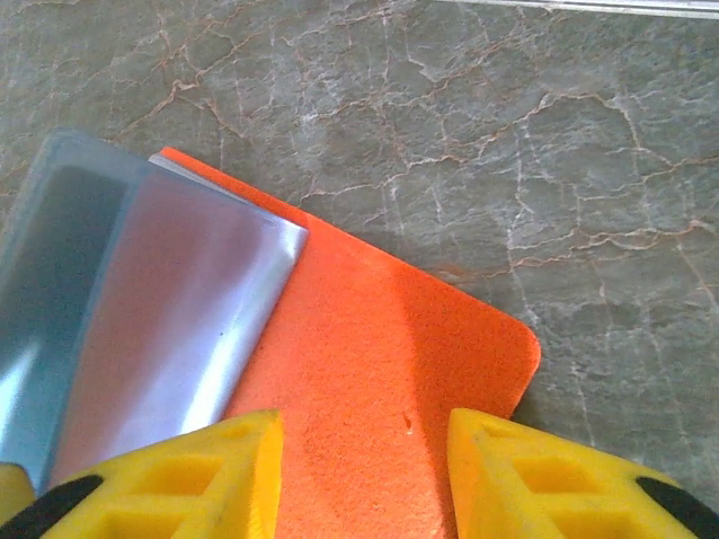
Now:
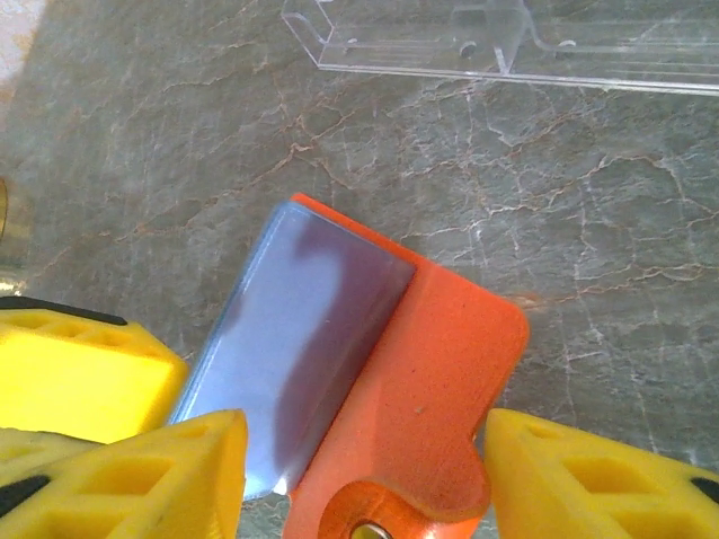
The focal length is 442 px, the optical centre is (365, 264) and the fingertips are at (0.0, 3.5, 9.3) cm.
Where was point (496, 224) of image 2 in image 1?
[415, 180]
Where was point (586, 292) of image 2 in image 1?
[521, 265]
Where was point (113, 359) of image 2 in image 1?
out of view
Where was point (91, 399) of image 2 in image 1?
out of view
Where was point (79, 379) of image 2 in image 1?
out of view
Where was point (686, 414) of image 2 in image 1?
[634, 414]
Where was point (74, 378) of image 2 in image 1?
out of view
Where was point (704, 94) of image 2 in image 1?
[668, 14]
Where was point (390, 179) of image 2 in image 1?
[290, 125]
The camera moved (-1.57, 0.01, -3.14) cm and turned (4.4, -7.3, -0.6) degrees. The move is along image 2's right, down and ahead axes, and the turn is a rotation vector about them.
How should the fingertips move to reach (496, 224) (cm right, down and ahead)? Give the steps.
Match in image 1: (415, 180)
Lens distortion: small
Corrected for the turn = (415, 180) rotated by (-4.4, 7.3, 0.6) degrees = (473, 214)
Shift in x = 473 - 496 = -23 px
Pixels from centre = 473 - 365 = 108 px
Depth = (focal length × move right - pixels from centre × move ahead) / shift = (442 × (-1.57) - 108 × (-3.14)) / (-23) = (-693.94 - (-339.12)) / (-23) = -354.82 / (-23) = 15.4 cm
Right of the camera = (x - centre x) × depth / focal length = (496 - 365) × 15.4 / 442 = 4.6 cm
Down from the camera = (y - centre y) × depth / focal length = (224 - 264) × 15.4 / 442 = -1.4 cm
Offset = (right, down, depth) - fingertips = (4.6, -1.4, 15.4) - (0.0, 3.5, 9.3) = (4.6, -4.9, 6.1) cm
Would closing now pinch that exact spot? no
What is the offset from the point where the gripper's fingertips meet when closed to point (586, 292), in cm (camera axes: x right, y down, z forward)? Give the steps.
Match in image 1: (521, 265)
Lens distortion: small
Corrected for the turn = (521, 265) rotated by (-4.4, 7.3, 0.6) degrees = (588, 302)
Shift in y = 302 - 292 = 10 px
Pixels from centre = 302 - 264 = 38 px
Depth = (focal length × move down - pixels from centre × move ahead) / shift = (442 × 0.01 - 38 × (-3.14)) / 10 = (4.42 - (-119.32)) / 10 = 123.74 / 10 = 12.4 cm
Right of the camera = (x - centre x) × depth / focal length = (586 - 365) × 12.4 / 442 = 6.2 cm
Down from the camera = (y - centre y) × depth / focal length = (292 - 264) × 12.4 / 442 = 0.8 cm
Offset = (right, down, depth) - fingertips = (6.2, 0.8, 12.4) - (0.0, 3.5, 9.3) = (6.2, -2.7, 3.1) cm
Would closing now pinch that exact spot? no
